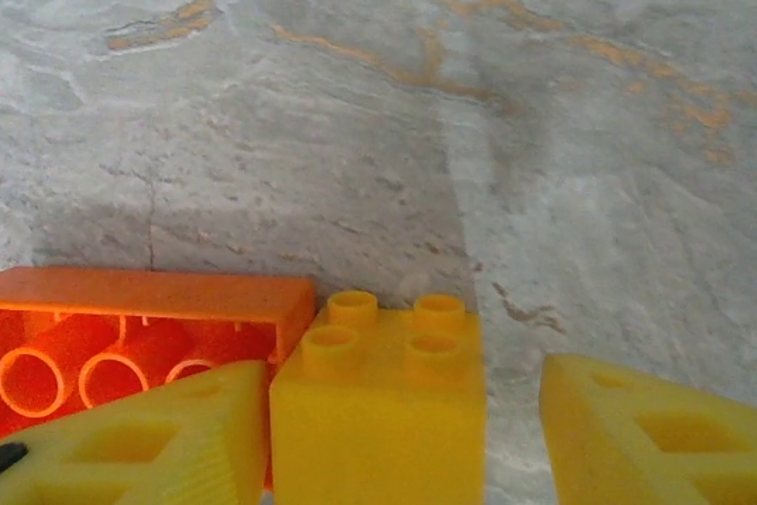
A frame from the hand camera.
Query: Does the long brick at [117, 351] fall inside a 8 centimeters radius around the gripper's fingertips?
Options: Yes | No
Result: Yes
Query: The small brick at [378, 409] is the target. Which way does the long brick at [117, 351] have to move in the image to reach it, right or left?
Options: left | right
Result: right
